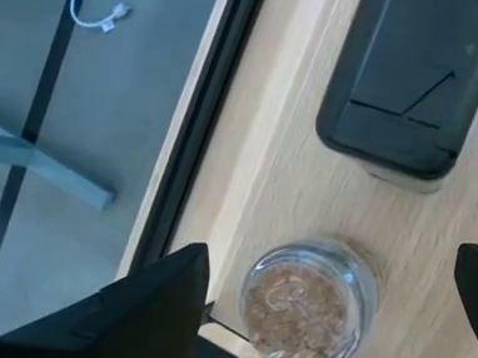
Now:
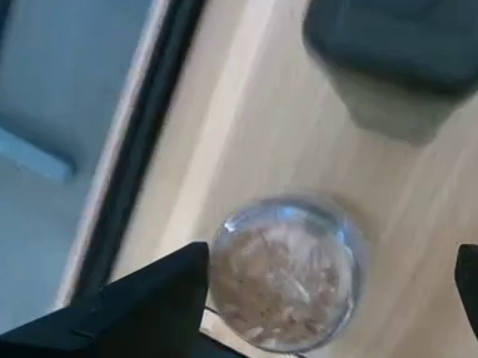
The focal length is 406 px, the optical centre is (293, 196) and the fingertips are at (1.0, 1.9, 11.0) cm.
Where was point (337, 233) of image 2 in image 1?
[347, 275]
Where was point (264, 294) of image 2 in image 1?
[285, 324]
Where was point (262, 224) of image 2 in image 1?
[286, 266]
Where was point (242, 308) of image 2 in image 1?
[267, 335]
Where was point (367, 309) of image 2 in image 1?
[379, 340]
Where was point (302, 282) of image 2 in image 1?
[316, 315]
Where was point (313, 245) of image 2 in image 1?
[327, 285]
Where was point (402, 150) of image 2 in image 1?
[410, 199]
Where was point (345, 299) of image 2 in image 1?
[353, 331]
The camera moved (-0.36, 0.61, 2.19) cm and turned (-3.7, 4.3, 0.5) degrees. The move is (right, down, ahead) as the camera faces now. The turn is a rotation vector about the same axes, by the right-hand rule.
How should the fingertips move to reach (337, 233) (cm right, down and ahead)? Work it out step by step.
Match in image 1: (347, 275)
Lens distortion: small
Without the rotation = (347, 275) rotated by (3.7, -4.3, -0.5) degrees = (316, 247)
Disparity in x = 316 - 337 = -21 px
Pixels from centre = 316 - 293 = 23 px
Depth = (focal length * move right - pixels from centre * move ahead) / disparity = (406 * (-0.36) - 23 * 2.19) / (-21) = (-146.16 - 50.37) / (-21) = -196.53 / (-21) = 9.4 cm
Right of the camera = (x - centre x) * depth / focal length = (337 - 293) * 9.4 / 406 = 1.0 cm
Down from the camera = (y - centre y) * depth / focal length = (233 - 196) * 9.4 / 406 = 0.9 cm
From the fingertips = (right, down, depth) - fingertips = (1.0, 0.9, 9.4) - (1.0, 1.9, 11.0) = (0.0, -1.0, -1.6) cm
Would closing now pinch that exact spot? maybe
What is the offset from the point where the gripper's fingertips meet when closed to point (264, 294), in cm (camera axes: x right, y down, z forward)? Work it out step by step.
Match in image 1: (285, 324)
Lens distortion: small
Without the rotation = (285, 324) rotated by (3.7, -4.3, -0.5) degrees = (256, 296)
Disparity in x = 256 - 264 = -8 px, too small to triangulate
Depth by eye ≈ 10.1 cm
Right of the camera = (x - centre x) * depth / focal length = (264 - 293) * 10.1 / 406 = -0.7 cm
Down from the camera = (y - centre y) * depth / focal length = (294 - 196) * 10.1 / 406 = 2.4 cm
From the fingertips = (right, down, depth) - fingertips = (-0.7, 2.4, 10.1) - (1.0, 1.9, 11.0) = (-1.7, 0.5, -0.9) cm
Would closing now pinch that exact spot? yes
